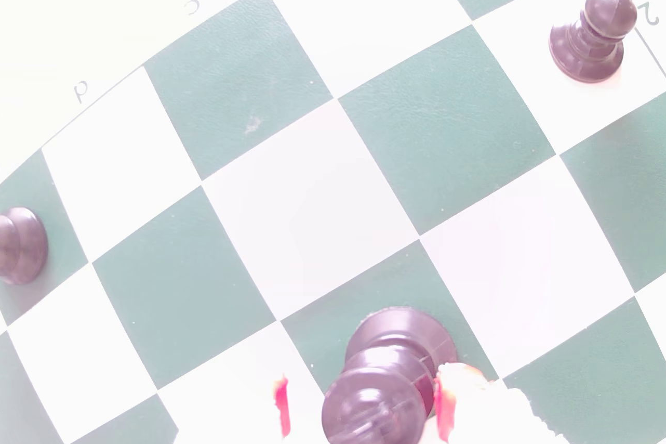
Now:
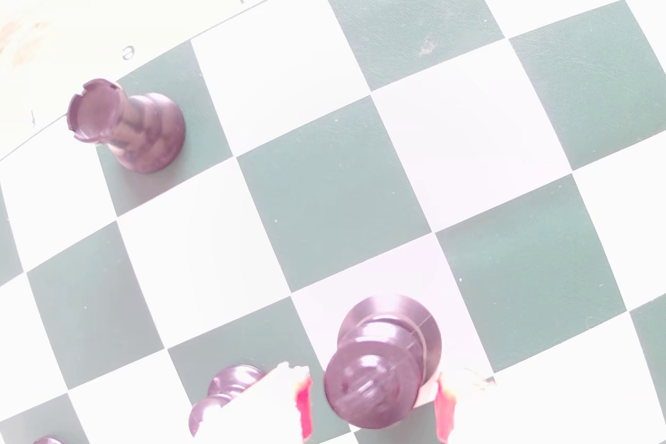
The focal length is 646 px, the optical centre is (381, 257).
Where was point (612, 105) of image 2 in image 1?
[461, 153]
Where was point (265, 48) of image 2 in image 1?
[104, 148]
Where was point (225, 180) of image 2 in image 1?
[85, 284]
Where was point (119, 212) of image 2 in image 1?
[8, 322]
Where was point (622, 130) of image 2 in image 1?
[474, 180]
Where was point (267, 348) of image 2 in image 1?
[147, 442]
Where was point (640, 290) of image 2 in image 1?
[513, 356]
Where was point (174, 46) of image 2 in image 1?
[28, 156]
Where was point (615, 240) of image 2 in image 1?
[477, 304]
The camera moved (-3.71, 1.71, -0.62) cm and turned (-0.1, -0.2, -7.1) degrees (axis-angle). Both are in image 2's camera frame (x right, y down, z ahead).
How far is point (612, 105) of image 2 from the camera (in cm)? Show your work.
Match in image 1: (461, 153)
Lens distortion: too large to triangulate
Depth by eye: about 14.9 cm
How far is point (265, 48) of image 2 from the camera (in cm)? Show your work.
Match in image 1: (104, 148)
Lens distortion: too large to triangulate
Depth by eye: about 15.6 cm
